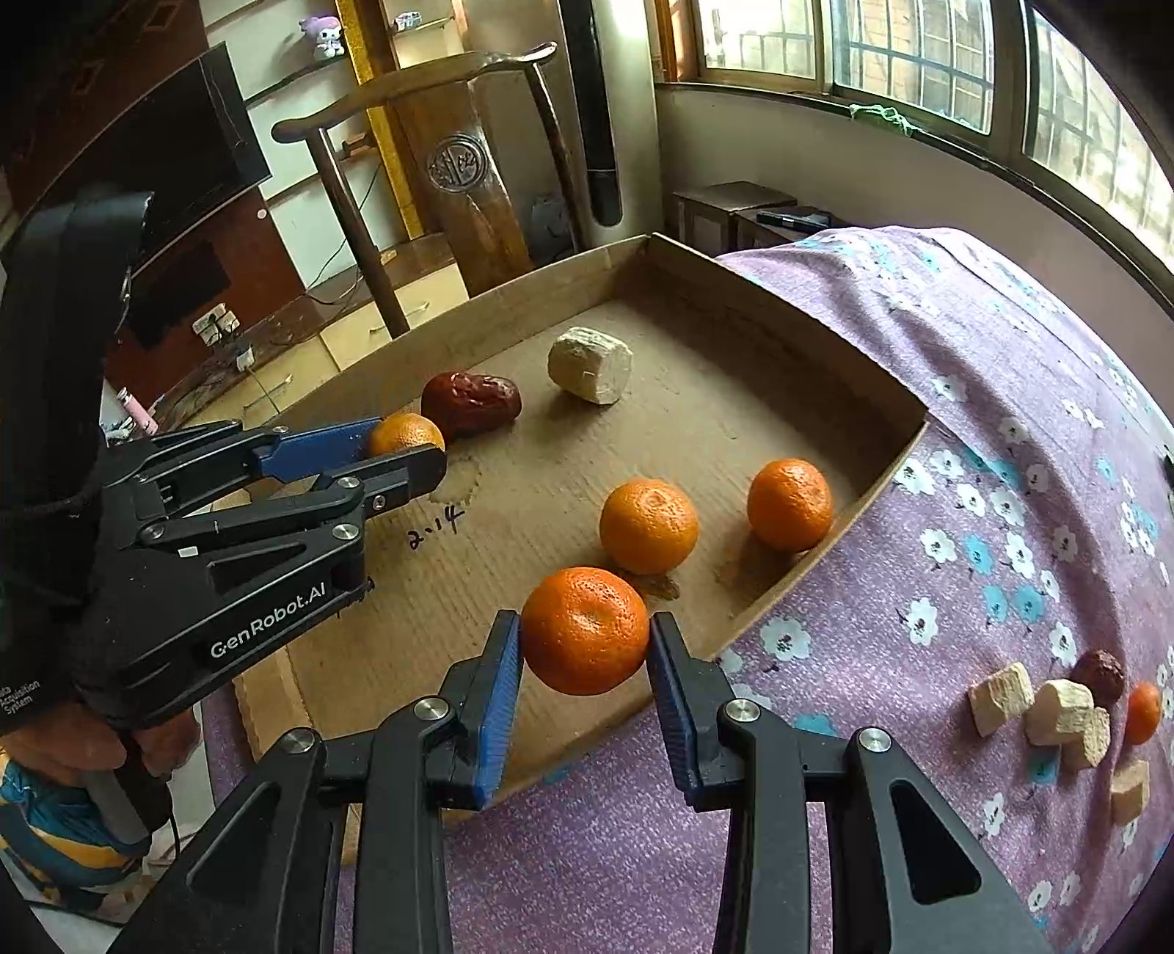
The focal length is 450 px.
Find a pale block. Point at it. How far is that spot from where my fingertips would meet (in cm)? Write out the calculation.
Where the fingertips would meet: at (583, 630), depth ≈ 12.9 cm
Pale block: at (591, 365), depth ≈ 19.1 cm
Ahead = object depth - fingertip depth = 19.1 - 12.9 = 6.2 cm
Right of the fingertips ≈ 0.4 cm
Down from the fingertips ≈ -9.8 cm
Total distance = sqrt(ahead^2 + right^2 + down^2) = sqrt(6.2^2 + 0.4^2 + (-9.8)^2) = 11.6 cm
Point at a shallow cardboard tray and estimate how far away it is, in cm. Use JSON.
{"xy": [830, 346], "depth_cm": 19.0}
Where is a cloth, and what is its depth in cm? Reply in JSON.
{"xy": [954, 412], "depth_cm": 20.3}
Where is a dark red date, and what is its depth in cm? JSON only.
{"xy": [472, 402], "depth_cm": 19.8}
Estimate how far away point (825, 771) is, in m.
0.06
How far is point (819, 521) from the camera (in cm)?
14.9
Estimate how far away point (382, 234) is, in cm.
151.6
